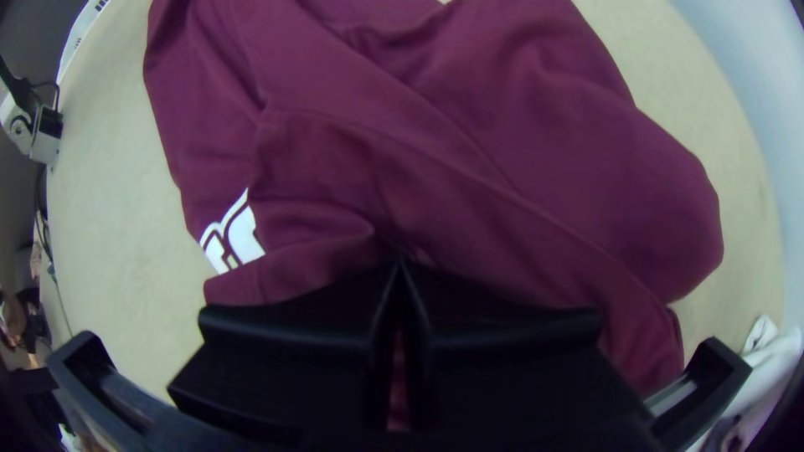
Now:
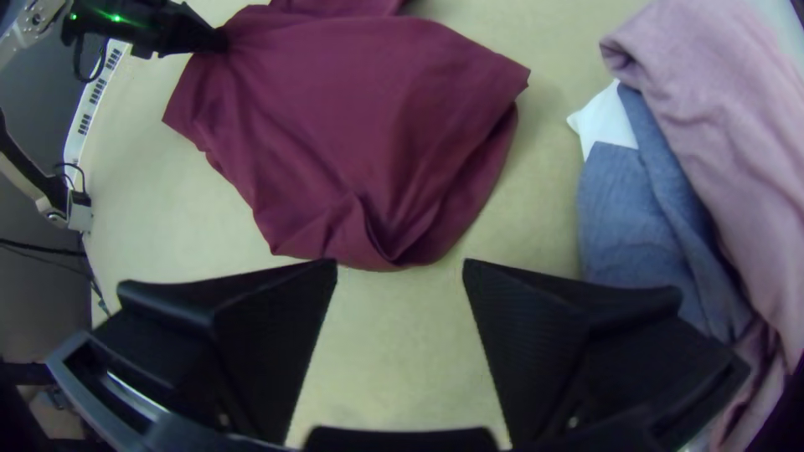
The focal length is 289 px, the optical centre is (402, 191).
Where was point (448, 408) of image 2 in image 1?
out of view
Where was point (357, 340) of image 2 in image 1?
out of view
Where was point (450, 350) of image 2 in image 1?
out of view
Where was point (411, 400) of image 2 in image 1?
out of view
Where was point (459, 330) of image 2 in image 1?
out of view
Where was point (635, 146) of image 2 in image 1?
out of view
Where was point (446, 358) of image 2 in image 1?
out of view
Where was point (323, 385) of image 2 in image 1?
out of view
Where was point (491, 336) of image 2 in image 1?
on the gripper
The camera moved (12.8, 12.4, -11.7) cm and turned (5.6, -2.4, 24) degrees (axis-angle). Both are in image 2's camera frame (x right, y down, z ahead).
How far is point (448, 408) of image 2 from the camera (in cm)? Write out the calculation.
Match in image 1: out of view, so can't triangulate
Estimated depth ≈ 16.1 cm
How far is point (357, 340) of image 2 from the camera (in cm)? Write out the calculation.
Match in image 1: out of view, so can't triangulate
Estimated depth ≈ 18.3 cm
